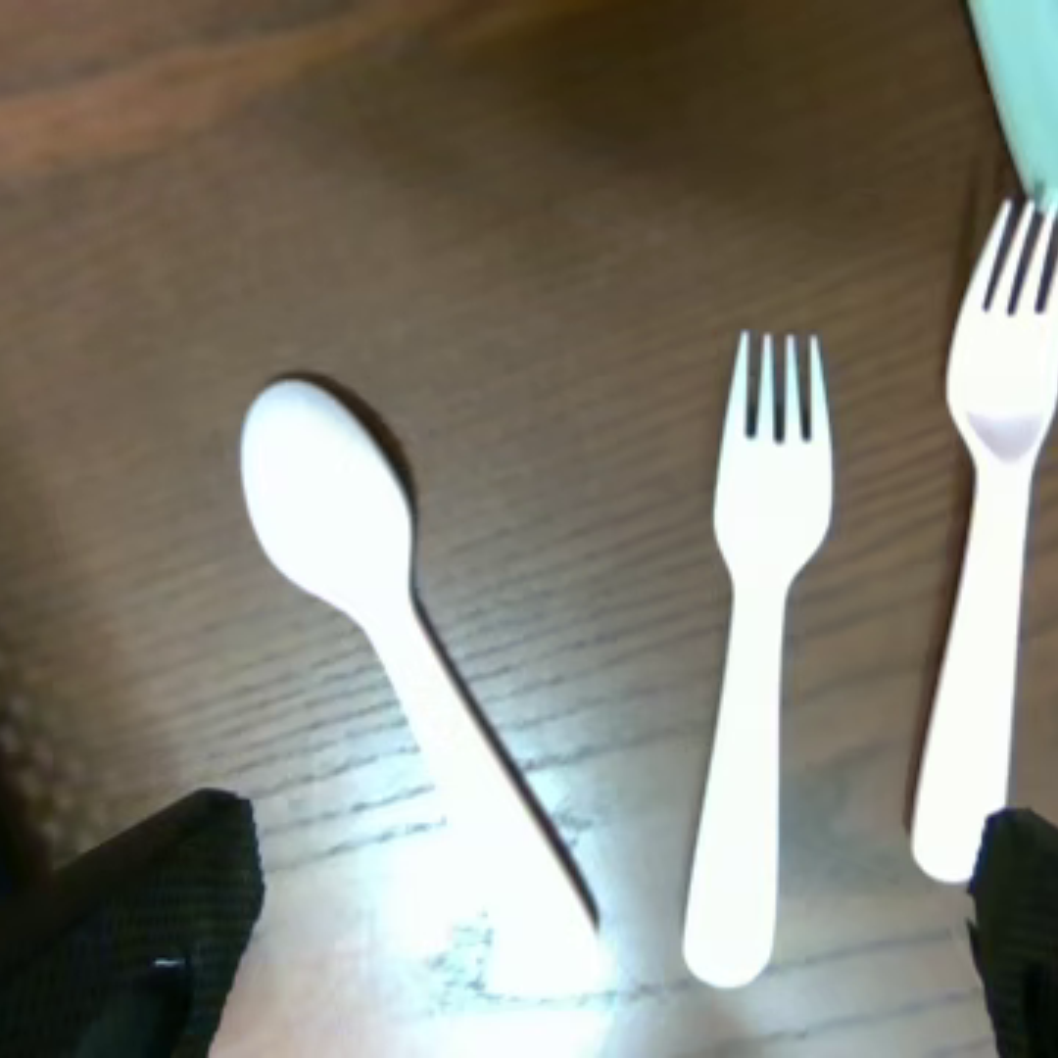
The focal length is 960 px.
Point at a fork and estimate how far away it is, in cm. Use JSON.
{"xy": [1012, 318], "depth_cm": 21.1}
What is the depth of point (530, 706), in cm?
22.9
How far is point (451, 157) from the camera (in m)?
0.204
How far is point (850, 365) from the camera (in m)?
0.215
